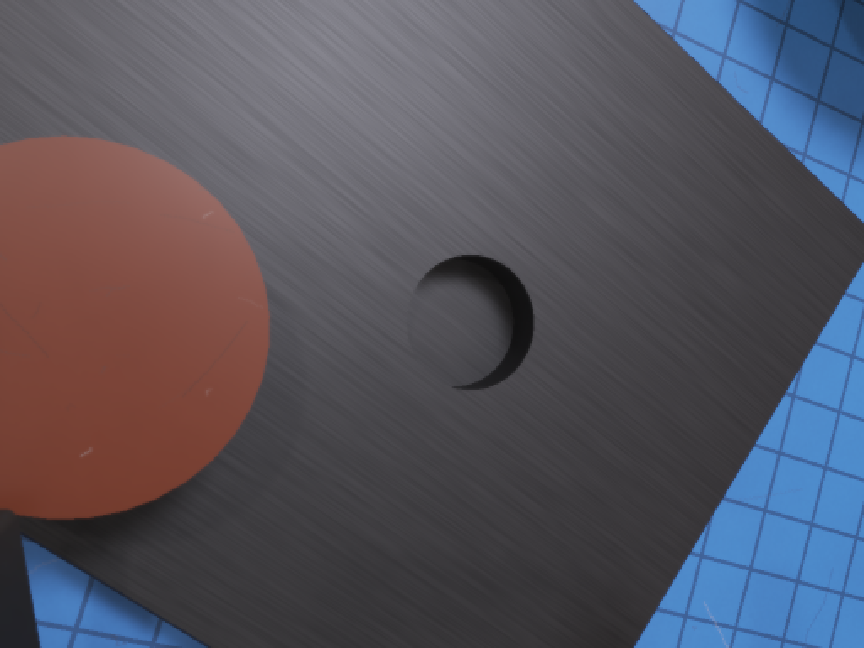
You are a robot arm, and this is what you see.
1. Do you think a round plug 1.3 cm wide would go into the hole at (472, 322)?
yes
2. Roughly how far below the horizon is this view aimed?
72°
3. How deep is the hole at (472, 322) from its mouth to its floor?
0.9 cm
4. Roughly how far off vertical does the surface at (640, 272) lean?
90°
